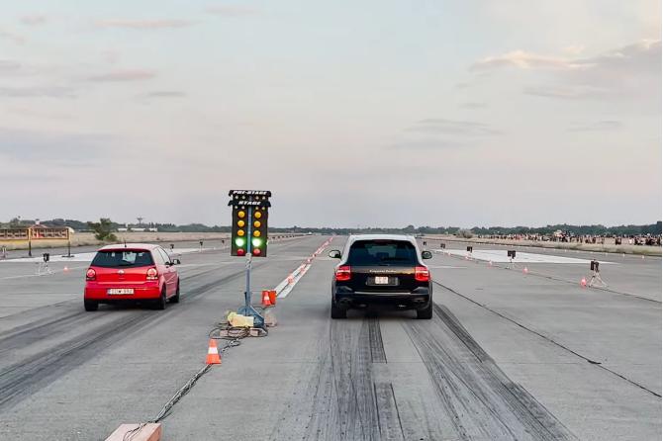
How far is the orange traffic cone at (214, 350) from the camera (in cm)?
984.4
